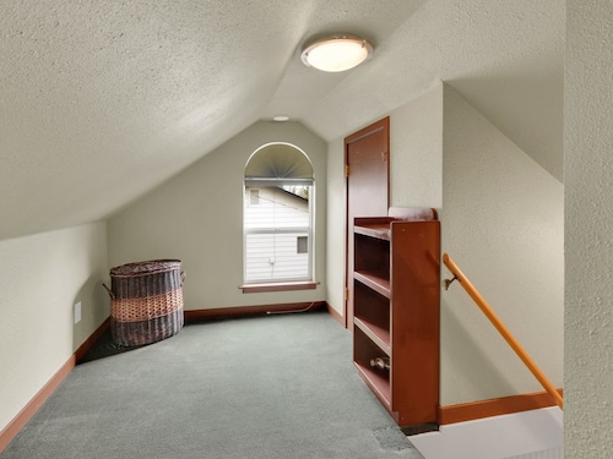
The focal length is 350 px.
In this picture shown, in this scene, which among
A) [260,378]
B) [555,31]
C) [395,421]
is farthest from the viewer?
[260,378]

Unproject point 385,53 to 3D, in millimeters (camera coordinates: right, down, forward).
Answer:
(399, -898, 1842)

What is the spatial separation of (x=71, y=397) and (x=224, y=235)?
1.84m

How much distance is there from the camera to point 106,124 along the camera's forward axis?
3.62 feet

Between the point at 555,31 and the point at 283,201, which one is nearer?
the point at 555,31

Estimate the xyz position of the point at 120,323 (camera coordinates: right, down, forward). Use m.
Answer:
(-1.43, 0.73, 2.60)

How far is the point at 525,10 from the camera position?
49.4 inches

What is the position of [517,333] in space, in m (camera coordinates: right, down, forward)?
(1.14, 0.57, 1.93)

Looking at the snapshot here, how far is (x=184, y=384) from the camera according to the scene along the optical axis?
2.08m

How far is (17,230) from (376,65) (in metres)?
1.97

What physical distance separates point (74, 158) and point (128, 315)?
5.87 ft

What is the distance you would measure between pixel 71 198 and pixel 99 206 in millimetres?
630

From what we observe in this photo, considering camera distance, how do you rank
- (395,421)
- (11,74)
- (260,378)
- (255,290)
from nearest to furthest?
(11,74)
(395,421)
(260,378)
(255,290)

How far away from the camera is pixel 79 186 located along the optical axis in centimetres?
149

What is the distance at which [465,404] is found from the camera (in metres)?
1.84

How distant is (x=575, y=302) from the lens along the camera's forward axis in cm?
73

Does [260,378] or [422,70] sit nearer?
[422,70]

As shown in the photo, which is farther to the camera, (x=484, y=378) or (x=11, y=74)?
(x=484, y=378)

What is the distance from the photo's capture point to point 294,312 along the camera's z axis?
11.6 feet

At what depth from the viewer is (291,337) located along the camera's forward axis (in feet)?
9.51

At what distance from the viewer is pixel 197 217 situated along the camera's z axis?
3346 millimetres

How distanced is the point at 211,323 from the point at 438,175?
2.39m

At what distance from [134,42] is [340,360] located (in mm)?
2241
